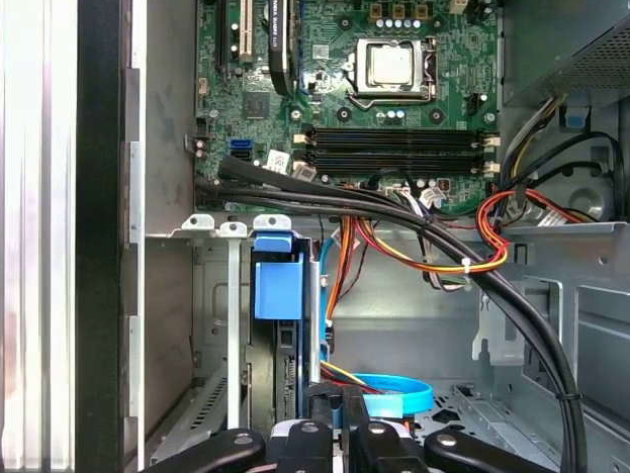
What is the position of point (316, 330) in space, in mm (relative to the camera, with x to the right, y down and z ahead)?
(0, 46, 195)

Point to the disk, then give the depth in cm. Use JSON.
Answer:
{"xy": [278, 284], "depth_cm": 18.3}

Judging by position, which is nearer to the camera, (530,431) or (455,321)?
(530,431)

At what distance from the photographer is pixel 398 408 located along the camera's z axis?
152mm

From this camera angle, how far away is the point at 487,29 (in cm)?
33.0

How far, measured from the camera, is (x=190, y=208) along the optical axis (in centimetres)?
31.7

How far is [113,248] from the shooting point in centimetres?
16.6

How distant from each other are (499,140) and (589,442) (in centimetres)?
20.8

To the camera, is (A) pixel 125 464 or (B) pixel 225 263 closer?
(A) pixel 125 464

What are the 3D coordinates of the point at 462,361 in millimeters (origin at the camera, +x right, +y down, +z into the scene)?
(126, 107, 340)

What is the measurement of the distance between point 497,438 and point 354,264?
16.1 centimetres

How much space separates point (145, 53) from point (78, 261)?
95 mm

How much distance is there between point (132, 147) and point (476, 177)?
26.1 centimetres

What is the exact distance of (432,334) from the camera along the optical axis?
1.117 ft

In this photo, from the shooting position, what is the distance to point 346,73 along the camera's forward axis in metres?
0.326

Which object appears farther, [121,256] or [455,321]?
[455,321]

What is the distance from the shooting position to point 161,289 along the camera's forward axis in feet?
0.847

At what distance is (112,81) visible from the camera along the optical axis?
0.548 ft
